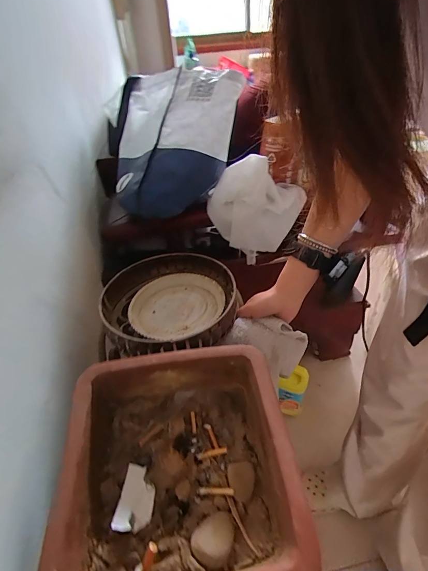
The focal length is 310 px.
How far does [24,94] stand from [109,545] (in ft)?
2.539

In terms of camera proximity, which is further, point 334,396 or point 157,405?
point 334,396

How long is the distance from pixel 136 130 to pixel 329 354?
3.206 ft

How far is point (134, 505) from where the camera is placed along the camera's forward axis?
1.075 feet

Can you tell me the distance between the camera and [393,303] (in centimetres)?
57.9

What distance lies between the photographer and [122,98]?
786 millimetres

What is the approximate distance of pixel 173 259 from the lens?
0.593 m

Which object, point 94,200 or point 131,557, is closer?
point 131,557

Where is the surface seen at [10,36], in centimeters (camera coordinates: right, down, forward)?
(-50.8, -62.1, 76.4)

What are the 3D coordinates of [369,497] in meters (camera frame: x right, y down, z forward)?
(0.367, 0.500, 0.727)

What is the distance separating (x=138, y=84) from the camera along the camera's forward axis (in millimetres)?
793

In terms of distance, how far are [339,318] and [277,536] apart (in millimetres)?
862

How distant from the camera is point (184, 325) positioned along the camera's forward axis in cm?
49.4

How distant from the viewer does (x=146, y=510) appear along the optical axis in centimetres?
32.7

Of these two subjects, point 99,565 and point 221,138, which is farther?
point 221,138

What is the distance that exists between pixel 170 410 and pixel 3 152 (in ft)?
1.329

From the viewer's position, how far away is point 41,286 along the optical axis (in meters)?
0.495

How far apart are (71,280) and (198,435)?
0.377 m

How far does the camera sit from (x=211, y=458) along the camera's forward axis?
1.221 ft

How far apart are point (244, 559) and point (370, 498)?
0.597 meters

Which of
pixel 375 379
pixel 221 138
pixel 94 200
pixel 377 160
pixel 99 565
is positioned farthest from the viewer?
pixel 94 200

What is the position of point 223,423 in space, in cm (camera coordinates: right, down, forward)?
(1.2, 17.9, 39.9)

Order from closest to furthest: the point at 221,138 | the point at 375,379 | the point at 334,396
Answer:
the point at 375,379 < the point at 221,138 < the point at 334,396
